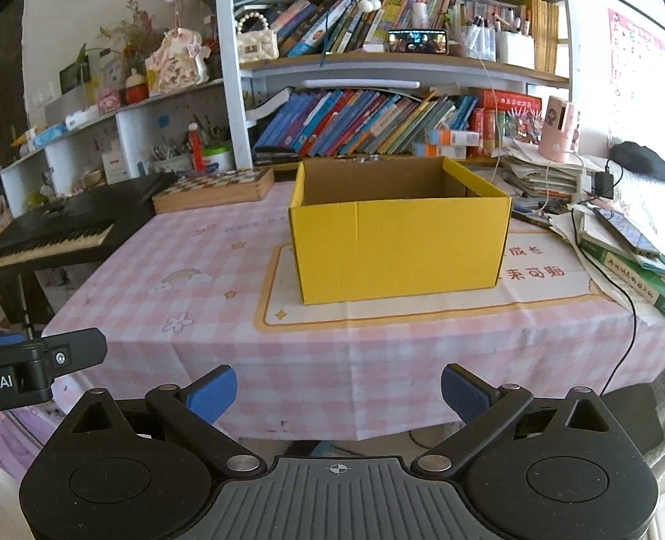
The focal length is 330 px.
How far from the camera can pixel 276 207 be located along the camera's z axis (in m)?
0.652

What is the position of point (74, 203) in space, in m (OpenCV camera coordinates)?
(-0.816, -0.223, 0.780)

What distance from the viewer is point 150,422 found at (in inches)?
2.92

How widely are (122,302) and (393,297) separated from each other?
0.376 meters

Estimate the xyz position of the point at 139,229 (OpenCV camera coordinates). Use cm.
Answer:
(-44.7, -9.9, 66.2)

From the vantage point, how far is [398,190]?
51.0 cm

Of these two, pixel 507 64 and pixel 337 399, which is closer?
pixel 337 399

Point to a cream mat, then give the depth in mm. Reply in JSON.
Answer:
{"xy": [426, 313], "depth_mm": 340}

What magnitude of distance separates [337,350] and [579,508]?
0.293m

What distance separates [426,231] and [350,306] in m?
0.116

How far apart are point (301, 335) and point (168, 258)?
0.313 m

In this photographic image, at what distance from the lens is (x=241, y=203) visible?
69.5 centimetres

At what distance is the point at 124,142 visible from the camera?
32.09 inches

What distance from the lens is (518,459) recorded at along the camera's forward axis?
4.9 centimetres

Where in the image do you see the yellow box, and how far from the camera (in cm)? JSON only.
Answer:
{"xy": [400, 245], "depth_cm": 33.0}

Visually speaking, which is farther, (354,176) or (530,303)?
(354,176)

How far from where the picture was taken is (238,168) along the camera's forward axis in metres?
0.808

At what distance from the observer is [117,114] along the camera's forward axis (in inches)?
30.09

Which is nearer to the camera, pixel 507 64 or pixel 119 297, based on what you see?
pixel 119 297
